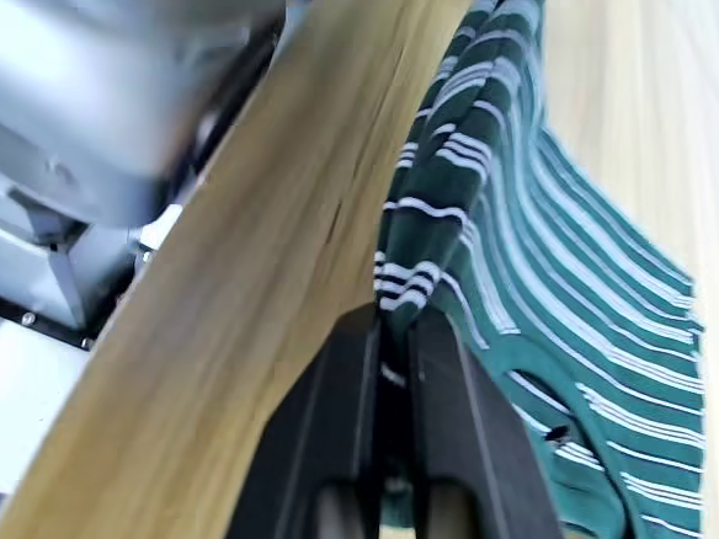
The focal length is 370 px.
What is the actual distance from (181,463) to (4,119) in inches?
6.49

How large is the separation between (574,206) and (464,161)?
0.206 m

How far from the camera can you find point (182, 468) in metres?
0.127

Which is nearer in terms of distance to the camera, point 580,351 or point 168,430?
point 168,430

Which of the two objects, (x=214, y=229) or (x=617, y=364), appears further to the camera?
(x=617, y=364)

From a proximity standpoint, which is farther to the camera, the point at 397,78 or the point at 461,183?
the point at 397,78

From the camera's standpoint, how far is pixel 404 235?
90 mm

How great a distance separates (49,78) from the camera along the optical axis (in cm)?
15.4

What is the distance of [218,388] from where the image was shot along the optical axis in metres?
0.139

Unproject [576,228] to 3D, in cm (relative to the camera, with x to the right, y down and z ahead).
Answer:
(14.8, -2.8, 25.8)

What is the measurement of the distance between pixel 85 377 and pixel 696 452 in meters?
0.343

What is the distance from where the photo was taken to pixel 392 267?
0.086 m

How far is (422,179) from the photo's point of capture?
0.098 m

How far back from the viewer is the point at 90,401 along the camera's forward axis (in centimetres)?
12.0

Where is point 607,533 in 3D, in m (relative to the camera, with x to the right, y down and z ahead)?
(0.131, 0.139, 0.191)

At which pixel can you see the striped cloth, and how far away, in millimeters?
(549, 251), 232 millimeters

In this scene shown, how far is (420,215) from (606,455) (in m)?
0.203

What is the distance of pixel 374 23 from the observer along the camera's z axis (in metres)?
0.233
